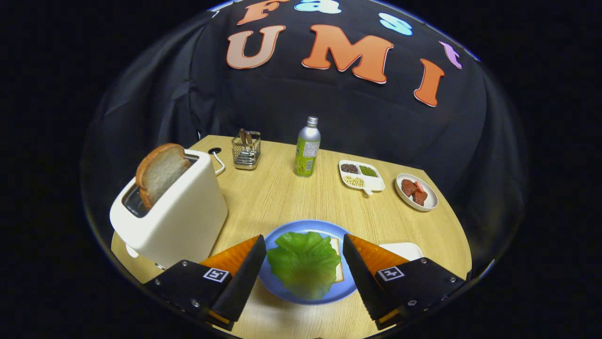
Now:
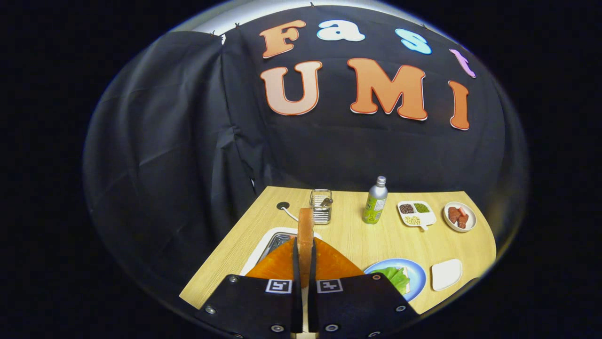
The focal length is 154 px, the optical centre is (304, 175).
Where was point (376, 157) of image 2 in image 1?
[322, 113]
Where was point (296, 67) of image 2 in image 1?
[261, 29]
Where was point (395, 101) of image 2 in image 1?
[351, 62]
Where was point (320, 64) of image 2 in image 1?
[283, 27]
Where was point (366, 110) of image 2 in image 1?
[317, 66]
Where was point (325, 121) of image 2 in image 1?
[275, 75]
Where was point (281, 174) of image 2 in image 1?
[227, 128]
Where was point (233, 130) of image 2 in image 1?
[189, 84]
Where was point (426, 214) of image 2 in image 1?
[372, 179]
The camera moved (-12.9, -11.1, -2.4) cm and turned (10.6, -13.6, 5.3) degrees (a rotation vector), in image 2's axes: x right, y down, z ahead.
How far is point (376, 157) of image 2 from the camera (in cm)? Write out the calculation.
Same point in image 1: (322, 113)
Lens distortion: too large to triangulate
Depth by eye ≈ 67.2 cm
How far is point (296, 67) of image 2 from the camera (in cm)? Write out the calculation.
Same point in image 1: (261, 29)
Lens distortion: too large to triangulate
Depth by eye ≈ 54.9 cm
